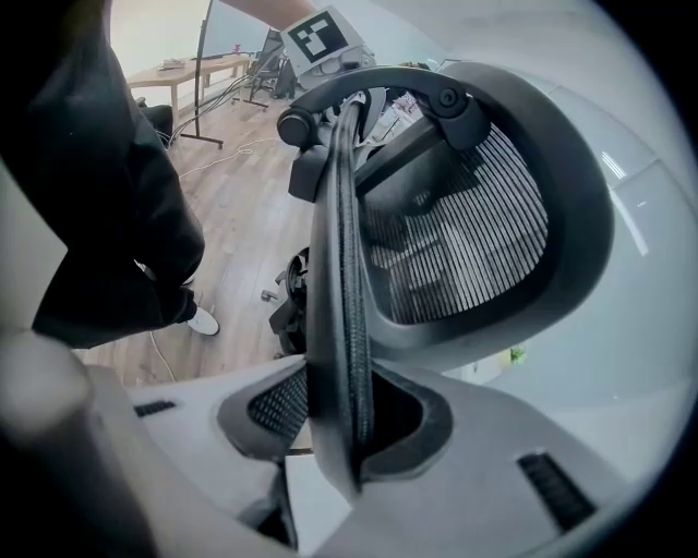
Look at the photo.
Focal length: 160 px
### Could you estimate how far pixel [239, 320] is from the camera? Reply in plain English.
86.9 centimeters from the camera.

### pixel [206, 365] or pixel [252, 240] nearer to camera
Reply in plain English.
Pixel [206, 365] is the nearer one.

### Tell me how far into the scene pixel [207, 183] sits, measured from the camera. Reply in plain English.
That's 98.4 centimeters.

### Pick the nearer of pixel [263, 315] and pixel [238, 194]. Reply in plain English.
Pixel [263, 315] is nearer the lens.

### Give me the range from the camera to pixel [206, 231]. Reply in plain English.
Pixel [206, 231] sits about 91.1 centimeters away.

### how far pixel [239, 320] from pixel [252, 240]
Reply in plain English.
They're about 55.8 centimeters apart.

